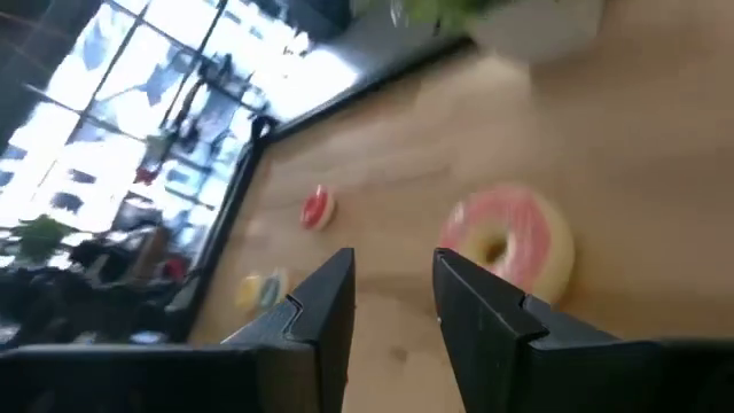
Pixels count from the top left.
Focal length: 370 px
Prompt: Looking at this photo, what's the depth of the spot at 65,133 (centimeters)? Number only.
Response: 372.0

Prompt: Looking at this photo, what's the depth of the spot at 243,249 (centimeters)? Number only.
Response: 60.6

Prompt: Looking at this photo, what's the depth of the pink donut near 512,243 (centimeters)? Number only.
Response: 23.4

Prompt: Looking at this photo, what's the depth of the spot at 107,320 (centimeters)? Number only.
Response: 56.4

